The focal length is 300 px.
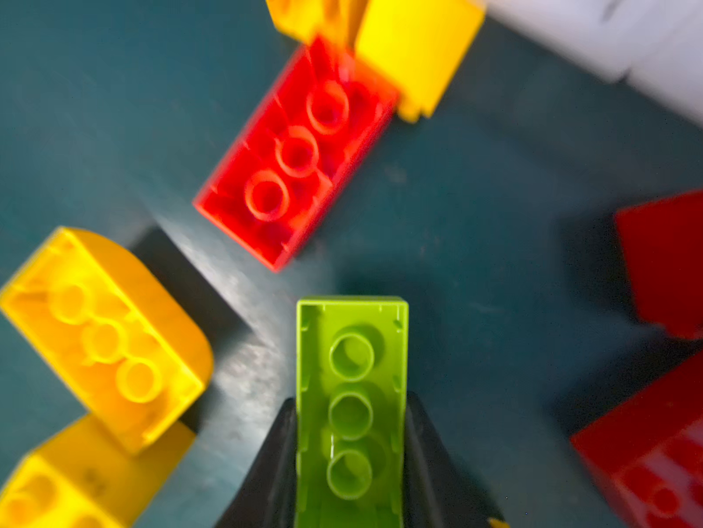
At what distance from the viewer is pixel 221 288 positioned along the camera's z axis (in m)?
0.111

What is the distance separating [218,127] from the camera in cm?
10.8

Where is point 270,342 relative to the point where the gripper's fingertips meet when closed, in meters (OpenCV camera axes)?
(-0.025, -0.017, 0.016)

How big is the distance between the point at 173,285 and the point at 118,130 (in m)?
0.060

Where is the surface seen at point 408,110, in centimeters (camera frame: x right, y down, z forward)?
(2.0, -5.1, 10.2)

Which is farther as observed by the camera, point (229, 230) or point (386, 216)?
point (386, 216)

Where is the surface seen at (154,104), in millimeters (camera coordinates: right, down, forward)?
(-76, -57, 106)

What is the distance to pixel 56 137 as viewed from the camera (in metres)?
0.106

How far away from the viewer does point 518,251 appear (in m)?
0.113

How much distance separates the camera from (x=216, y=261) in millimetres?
111

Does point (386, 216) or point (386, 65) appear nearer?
point (386, 65)

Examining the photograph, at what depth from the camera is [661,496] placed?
100mm

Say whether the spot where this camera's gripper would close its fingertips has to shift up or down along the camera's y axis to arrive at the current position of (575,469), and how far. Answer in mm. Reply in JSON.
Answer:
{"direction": "down", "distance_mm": 27}

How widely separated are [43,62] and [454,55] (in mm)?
152

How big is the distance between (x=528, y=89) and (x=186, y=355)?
5.78 inches

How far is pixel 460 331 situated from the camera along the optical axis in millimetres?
115

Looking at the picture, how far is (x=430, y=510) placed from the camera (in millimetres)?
64

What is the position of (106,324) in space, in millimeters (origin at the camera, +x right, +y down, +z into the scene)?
(-77, 18, 90)

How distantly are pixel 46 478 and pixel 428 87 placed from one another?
0.481ft

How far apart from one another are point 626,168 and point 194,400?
180 mm

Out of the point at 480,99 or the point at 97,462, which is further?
the point at 480,99

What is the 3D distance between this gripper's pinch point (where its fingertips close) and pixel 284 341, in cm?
3.0

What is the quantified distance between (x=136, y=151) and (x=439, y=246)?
12.1 cm

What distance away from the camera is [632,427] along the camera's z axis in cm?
11.1

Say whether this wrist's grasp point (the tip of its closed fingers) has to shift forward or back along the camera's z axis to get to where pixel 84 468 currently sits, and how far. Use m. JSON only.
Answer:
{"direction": "back", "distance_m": 0.017}
